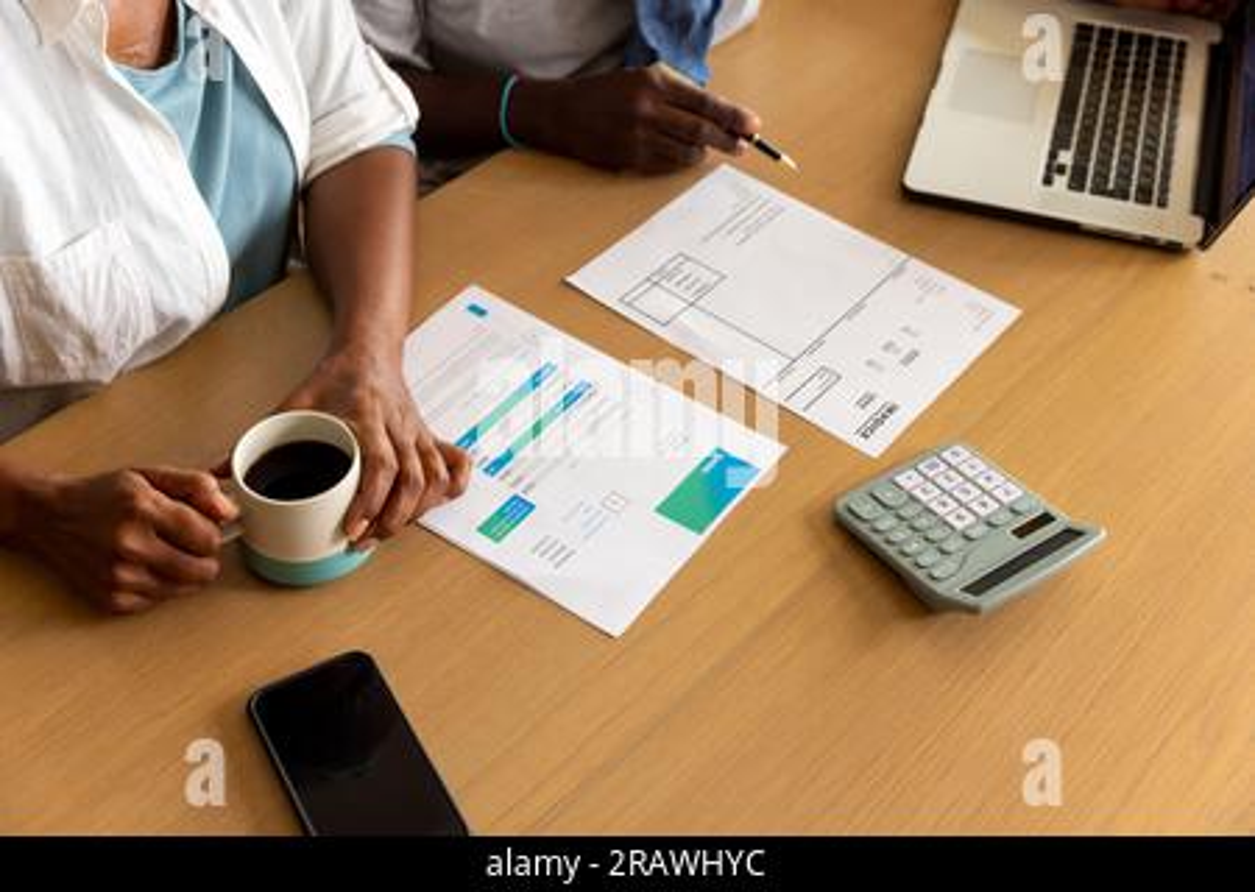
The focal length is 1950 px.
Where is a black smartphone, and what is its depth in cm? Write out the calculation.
Position in the image: (352, 754)
Opposite edges: (280, 681), (433, 834)
Size in the image = sqrt((433 - 280)**2 + (834 - 681)**2) = 216 px
True size ~ 13.6 cm
Depth = focal length * true size / size in the image = 1950 * 13.6 / 216 = 122.8 cm
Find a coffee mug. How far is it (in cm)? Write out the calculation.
Position in the image: (297, 503)
Opposite edges: (294, 413), (297, 586)
Size in the image = sqrt((297 - 294)**2 + (586 - 413)**2) = 173 px
True size ~ 11.3 cm
Depth = focal length * true size / size in the image = 1950 * 11.3 / 173 = 127.4 cm
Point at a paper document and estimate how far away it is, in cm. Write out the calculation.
Position in the image: (799, 308)
Opposite edges: (614, 246), (966, 363)
Size in the image = sqrt((966 - 614)**2 + (363 - 246)**2) = 371 px
True size ~ 28.6 cm
Depth = focal length * true size / size in the image = 1950 * 28.6 / 371 = 150.3 cm
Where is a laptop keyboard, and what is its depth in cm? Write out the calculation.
Position in the image: (1119, 115)
Opposite edges: (1105, 196), (1133, 32)
Size in the image = sqrt((1133 - 1105)**2 + (196 - 32)**2) = 166 px
True size ~ 14.4 cm
Depth = focal length * true size / size in the image = 1950 * 14.4 / 166 = 169.2 cm
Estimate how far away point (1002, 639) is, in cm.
130.8
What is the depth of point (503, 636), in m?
1.287
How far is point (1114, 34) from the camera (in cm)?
176.6
